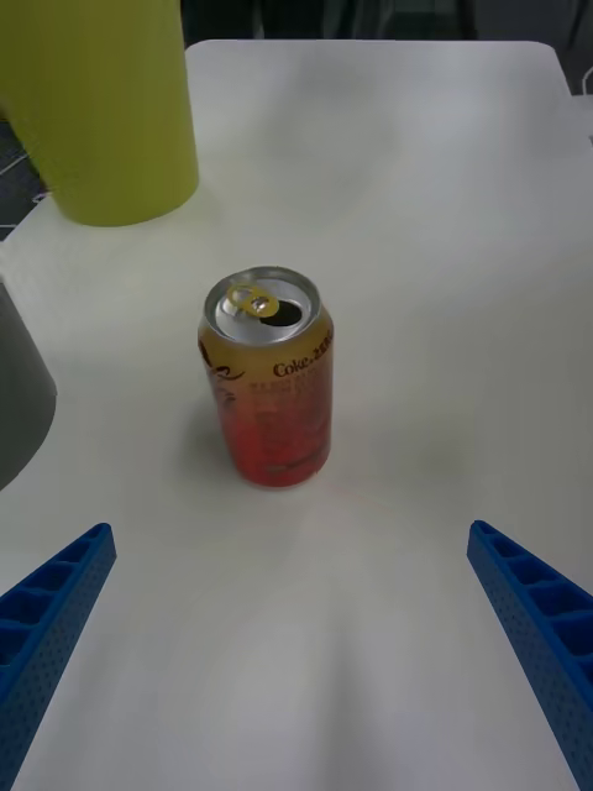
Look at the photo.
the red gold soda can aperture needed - 61 millimeters
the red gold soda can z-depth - 213 millimeters
